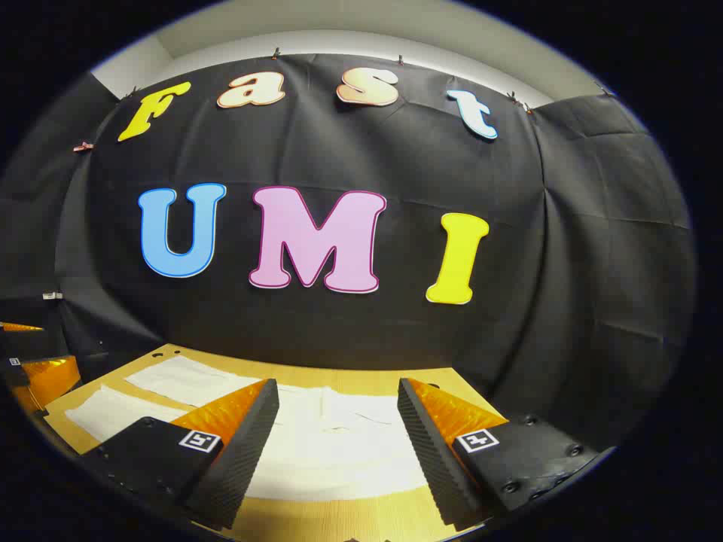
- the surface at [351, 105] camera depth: 0.585m
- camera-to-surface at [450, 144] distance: 0.647m
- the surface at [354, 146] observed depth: 0.604m
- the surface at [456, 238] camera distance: 0.689m
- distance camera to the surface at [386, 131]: 0.609m
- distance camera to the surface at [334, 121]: 0.584m
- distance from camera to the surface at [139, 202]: 0.479m
